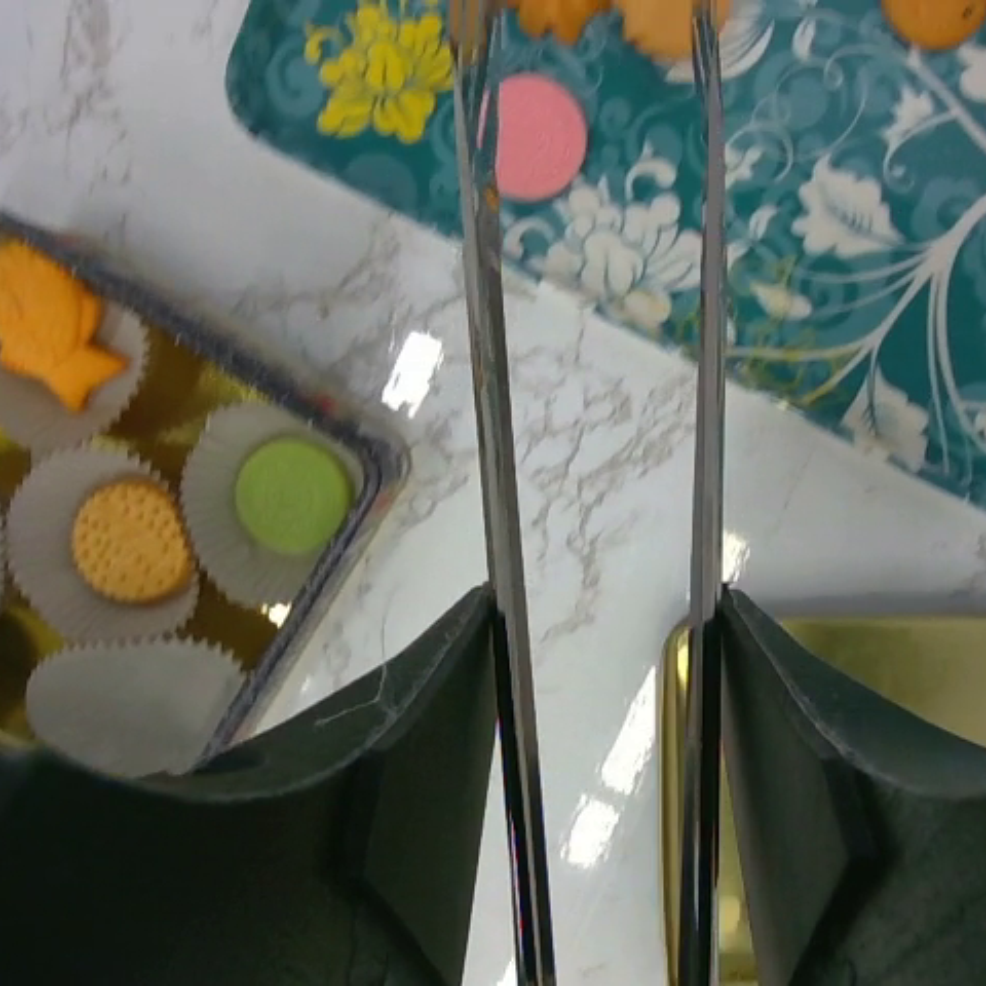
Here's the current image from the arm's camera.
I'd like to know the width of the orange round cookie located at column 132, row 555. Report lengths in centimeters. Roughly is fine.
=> 4 centimeters or so.
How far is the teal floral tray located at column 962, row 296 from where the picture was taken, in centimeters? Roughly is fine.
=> The depth is 31 centimeters.
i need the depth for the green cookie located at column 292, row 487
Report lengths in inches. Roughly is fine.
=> Roughly 12 inches.
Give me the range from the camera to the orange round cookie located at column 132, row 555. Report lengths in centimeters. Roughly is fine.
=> Close to 31 centimeters.
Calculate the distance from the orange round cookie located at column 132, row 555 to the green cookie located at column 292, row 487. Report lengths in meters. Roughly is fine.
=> It's about 0.07 meters.
